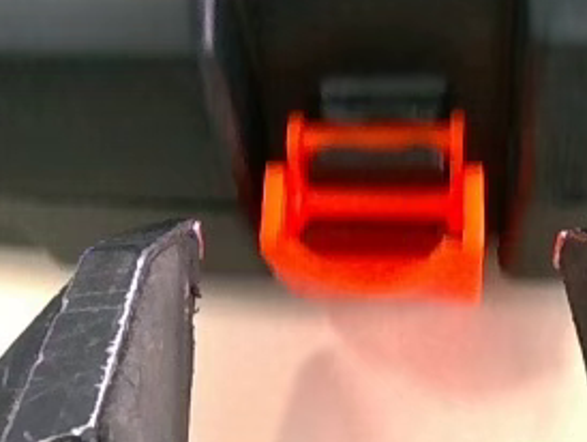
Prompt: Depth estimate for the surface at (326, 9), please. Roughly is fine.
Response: About 0.11 meters.

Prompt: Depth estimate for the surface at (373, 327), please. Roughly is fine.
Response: About 0.14 meters.

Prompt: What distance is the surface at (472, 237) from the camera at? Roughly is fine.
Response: About 0.11 meters.

